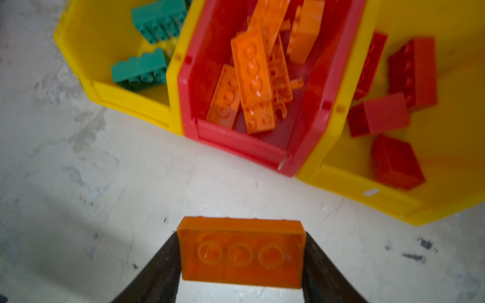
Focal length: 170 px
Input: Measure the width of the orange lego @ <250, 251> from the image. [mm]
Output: 30 mm
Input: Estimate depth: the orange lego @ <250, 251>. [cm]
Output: 8.0 cm
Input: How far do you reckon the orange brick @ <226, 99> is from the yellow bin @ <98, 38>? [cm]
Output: 14.3 cm
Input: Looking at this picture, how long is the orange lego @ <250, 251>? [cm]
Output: 6.1 cm
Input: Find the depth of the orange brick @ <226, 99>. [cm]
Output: 19.8 cm
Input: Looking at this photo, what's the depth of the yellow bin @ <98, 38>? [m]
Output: 0.176 m
